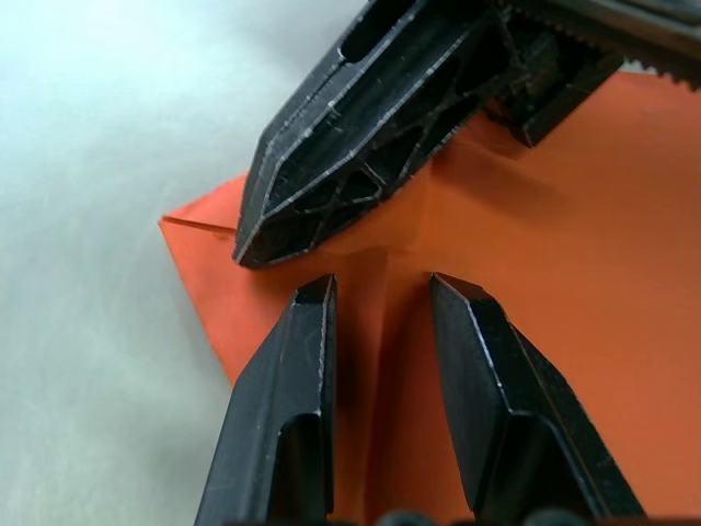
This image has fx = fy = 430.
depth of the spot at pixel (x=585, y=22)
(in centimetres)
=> 7.0
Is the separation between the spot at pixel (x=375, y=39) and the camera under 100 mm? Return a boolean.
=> True
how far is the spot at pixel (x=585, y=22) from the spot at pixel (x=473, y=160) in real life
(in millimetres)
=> 54
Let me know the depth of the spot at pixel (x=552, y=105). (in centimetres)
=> 10.3
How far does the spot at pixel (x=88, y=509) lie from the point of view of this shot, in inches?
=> 3.5
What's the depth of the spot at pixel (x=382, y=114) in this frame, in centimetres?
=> 8.0
